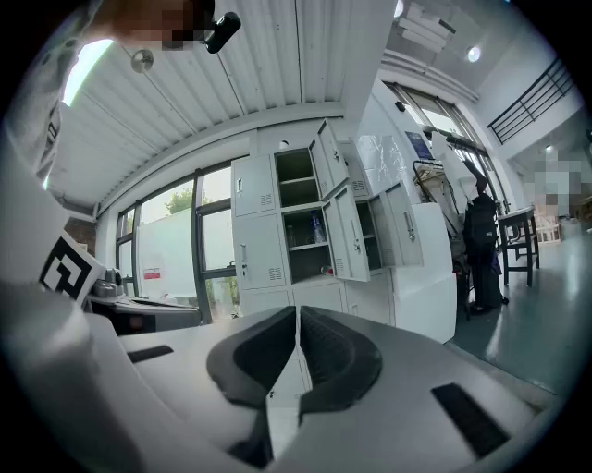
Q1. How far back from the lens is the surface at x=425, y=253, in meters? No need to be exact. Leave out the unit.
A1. 0.7

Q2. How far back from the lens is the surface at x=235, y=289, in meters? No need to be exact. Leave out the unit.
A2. 1.6

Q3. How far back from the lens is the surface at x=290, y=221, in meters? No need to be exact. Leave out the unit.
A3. 1.0

